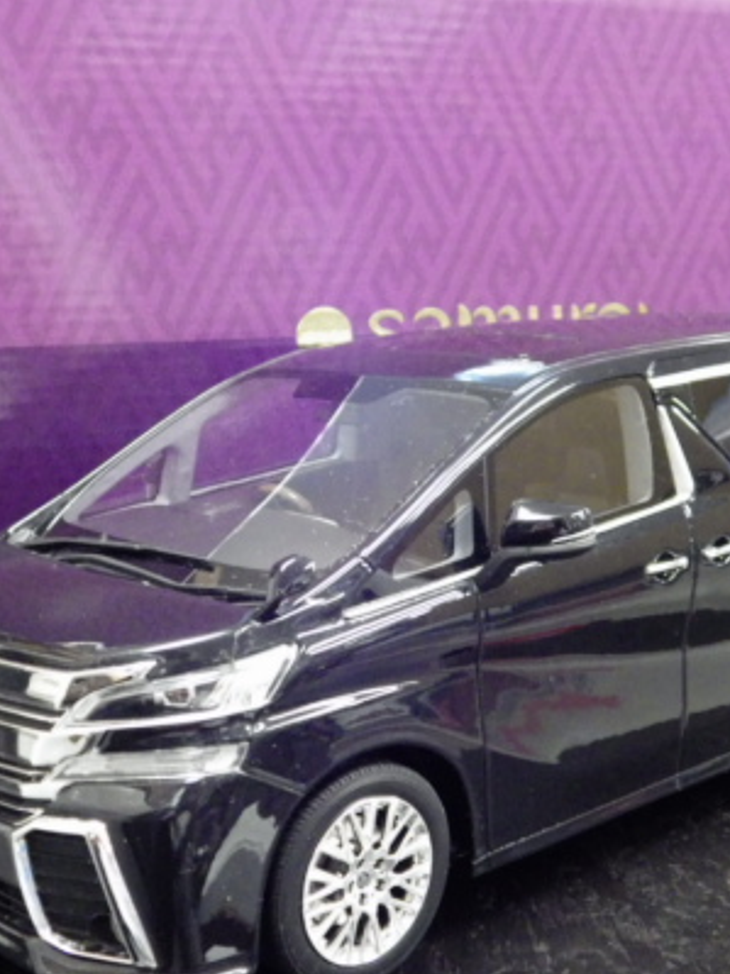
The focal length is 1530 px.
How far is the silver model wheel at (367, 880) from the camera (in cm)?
24.4
